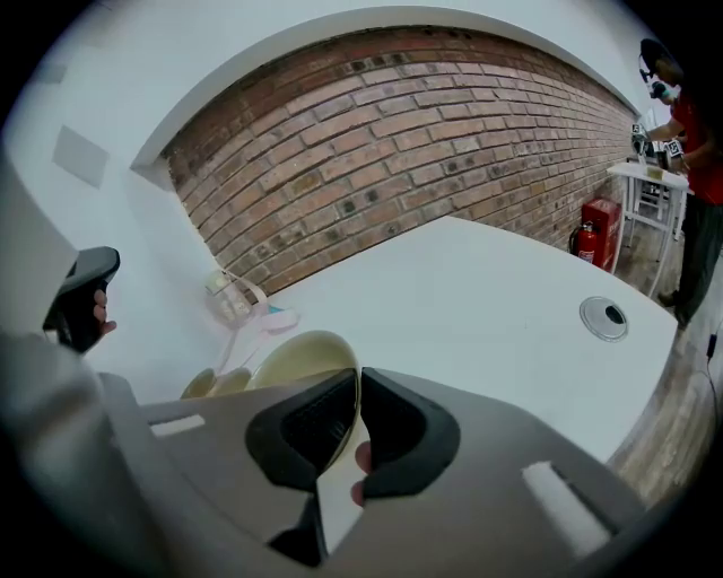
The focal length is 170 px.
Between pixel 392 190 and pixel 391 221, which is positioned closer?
pixel 392 190

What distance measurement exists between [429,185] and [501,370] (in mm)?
538

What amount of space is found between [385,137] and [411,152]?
91 millimetres

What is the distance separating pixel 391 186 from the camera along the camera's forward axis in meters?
0.47

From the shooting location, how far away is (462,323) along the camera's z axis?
0.19 metres

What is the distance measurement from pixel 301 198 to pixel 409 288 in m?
0.41

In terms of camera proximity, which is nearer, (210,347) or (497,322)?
(497,322)

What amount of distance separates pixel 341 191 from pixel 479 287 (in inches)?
17.29

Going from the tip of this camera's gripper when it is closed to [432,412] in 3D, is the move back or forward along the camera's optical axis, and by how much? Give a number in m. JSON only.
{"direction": "back", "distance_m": 0.051}

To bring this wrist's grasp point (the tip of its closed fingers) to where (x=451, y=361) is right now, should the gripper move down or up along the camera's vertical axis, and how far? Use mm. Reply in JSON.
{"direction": "down", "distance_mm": 29}

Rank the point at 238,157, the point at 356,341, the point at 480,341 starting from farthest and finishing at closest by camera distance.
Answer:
the point at 238,157 > the point at 356,341 > the point at 480,341

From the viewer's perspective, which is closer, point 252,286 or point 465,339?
point 465,339

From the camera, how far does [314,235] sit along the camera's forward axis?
1.697 ft

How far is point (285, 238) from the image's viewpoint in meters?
0.51

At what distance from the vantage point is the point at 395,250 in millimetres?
457

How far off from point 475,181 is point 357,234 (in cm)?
45.6

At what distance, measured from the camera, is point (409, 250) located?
1.399ft

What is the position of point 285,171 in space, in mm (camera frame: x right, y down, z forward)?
(-220, -337, 420)

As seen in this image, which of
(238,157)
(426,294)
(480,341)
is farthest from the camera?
(238,157)

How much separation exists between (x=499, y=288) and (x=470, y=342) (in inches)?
4.02

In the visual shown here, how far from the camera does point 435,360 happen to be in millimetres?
171

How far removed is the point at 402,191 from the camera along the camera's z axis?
0.48m

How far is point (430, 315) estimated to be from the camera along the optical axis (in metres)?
0.23

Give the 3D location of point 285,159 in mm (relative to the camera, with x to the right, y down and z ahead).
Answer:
(-219, -368, 406)

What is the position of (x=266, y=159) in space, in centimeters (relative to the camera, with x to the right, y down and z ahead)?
(-27.8, -37.3, 39.7)

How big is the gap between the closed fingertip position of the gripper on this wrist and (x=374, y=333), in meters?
0.14

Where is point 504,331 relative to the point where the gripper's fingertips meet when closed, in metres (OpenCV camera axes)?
(0.170, -0.002, 0.049)
